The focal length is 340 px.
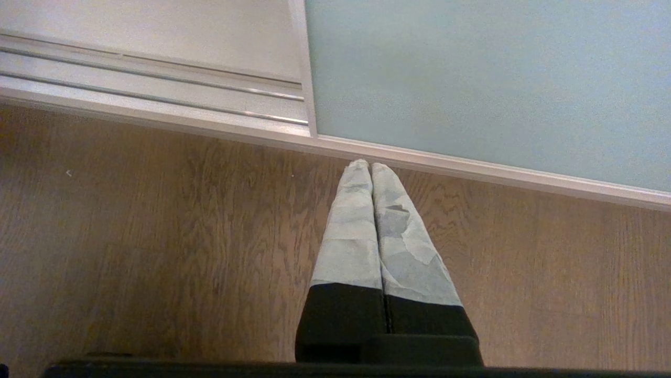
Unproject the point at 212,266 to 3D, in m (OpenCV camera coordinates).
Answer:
(-0.214, 0.132, 0.585)

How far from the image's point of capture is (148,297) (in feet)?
1.886

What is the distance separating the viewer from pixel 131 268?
0.579 meters

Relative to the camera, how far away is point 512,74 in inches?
11.68

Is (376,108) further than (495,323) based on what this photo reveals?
No

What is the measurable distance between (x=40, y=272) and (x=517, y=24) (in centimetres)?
76.1

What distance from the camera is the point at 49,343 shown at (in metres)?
0.560

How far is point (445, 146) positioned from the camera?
492 millimetres

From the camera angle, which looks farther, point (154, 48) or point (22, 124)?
point (22, 124)

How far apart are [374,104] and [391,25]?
14.3 cm

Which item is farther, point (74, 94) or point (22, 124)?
point (22, 124)

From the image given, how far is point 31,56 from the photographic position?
551 millimetres

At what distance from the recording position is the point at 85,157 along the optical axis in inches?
23.55

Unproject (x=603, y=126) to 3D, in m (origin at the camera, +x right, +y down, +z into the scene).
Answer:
(0.292, -0.070, 0.366)

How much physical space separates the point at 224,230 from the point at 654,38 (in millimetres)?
578

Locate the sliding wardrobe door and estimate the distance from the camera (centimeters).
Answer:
(471,69), 29.7 centimeters

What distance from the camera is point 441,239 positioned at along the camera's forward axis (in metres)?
0.602

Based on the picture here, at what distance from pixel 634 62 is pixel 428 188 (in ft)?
1.220
